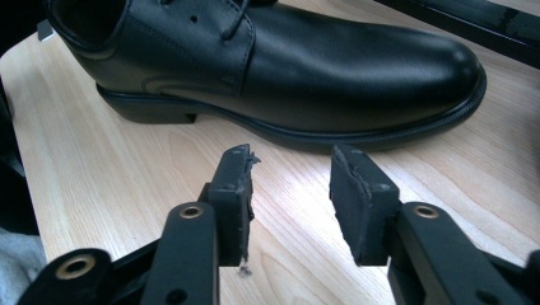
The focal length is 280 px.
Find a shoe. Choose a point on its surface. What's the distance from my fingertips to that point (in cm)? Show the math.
Where the fingertips would meet: at (291, 168), depth ≈ 11.2 cm
Shoe: at (320, 79), depth ≈ 15.0 cm
Ahead = object depth - fingertip depth = 15.0 - 11.2 = 3.8 cm
Right of the fingertips ≈ 1.9 cm
Down from the fingertips ≈ -4.6 cm
Total distance = √(ahead² + right² + down²) = √(3.8² + 1.9² + (-4.6)²) = 6.3 cm
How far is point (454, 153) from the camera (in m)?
0.169
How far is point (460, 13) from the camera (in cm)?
20.8
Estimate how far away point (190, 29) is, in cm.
15.3
